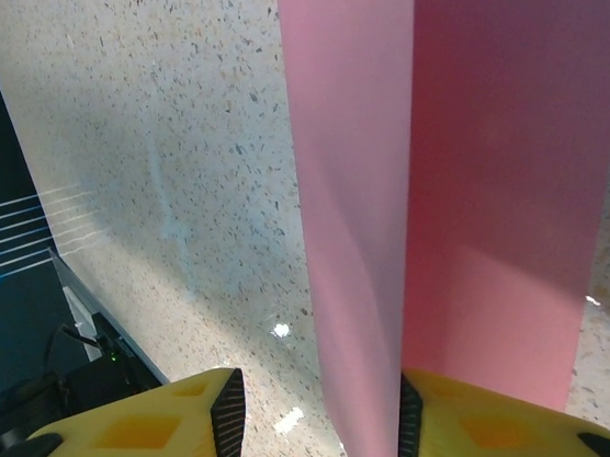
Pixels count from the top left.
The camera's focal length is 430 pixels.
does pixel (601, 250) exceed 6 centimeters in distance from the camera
yes
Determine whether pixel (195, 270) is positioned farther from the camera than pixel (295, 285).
yes
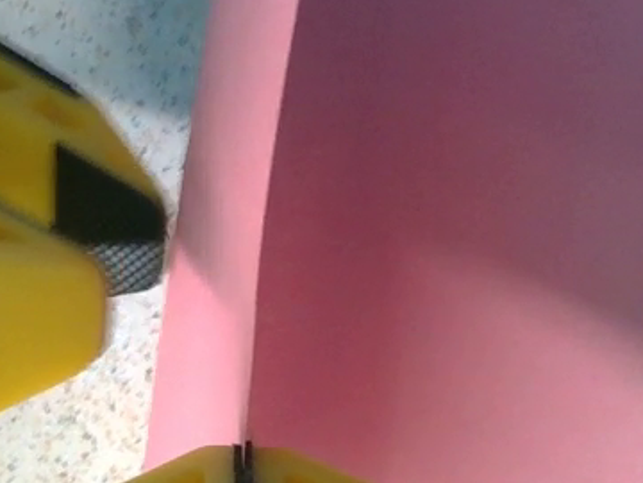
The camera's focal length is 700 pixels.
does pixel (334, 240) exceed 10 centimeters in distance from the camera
yes
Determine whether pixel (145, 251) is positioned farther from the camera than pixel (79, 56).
no
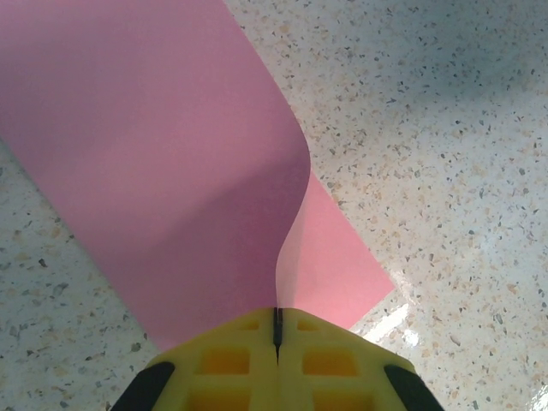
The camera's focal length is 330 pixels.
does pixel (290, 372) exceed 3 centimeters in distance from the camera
yes
